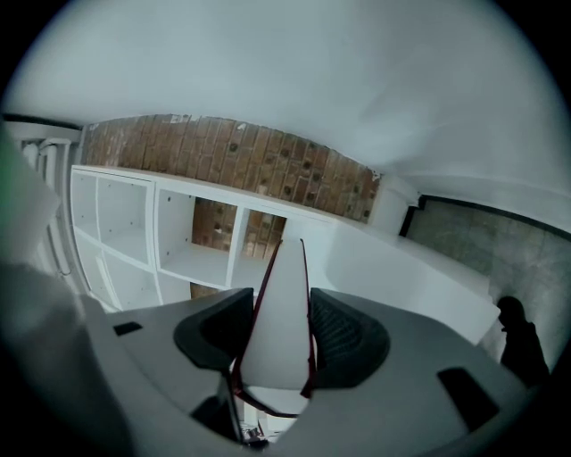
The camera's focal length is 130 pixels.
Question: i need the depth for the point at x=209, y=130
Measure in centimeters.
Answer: 51.3

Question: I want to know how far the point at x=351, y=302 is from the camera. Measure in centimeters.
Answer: 6.7

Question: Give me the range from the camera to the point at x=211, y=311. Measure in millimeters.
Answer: 55

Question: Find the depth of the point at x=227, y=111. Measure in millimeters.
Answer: 440

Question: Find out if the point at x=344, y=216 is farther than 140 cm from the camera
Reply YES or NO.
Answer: NO.

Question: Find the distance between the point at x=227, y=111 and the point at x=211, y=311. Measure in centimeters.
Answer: 67.5

